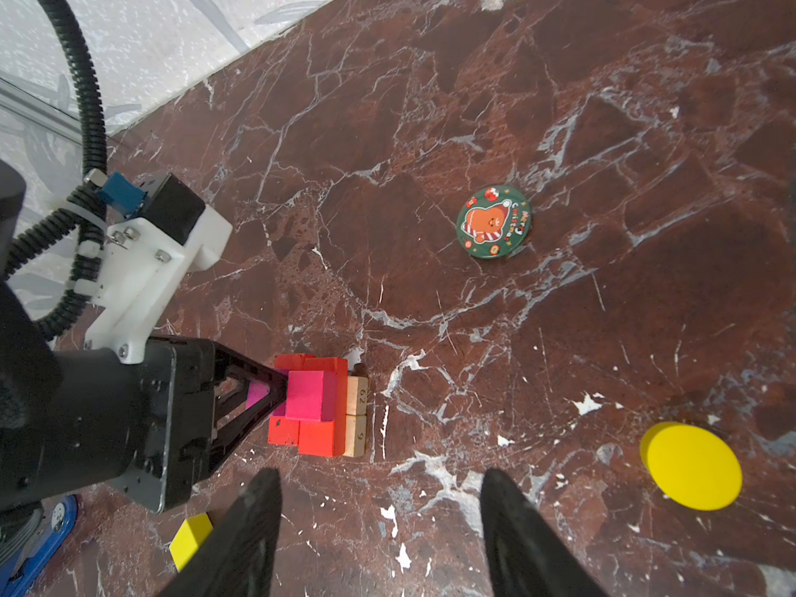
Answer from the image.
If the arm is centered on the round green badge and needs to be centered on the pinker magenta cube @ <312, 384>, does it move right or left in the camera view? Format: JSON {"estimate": "left"}
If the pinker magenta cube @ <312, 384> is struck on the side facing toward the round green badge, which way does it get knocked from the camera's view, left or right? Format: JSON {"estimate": "left"}
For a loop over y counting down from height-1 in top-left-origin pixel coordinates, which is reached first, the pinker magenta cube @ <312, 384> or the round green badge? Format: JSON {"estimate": "the pinker magenta cube"}
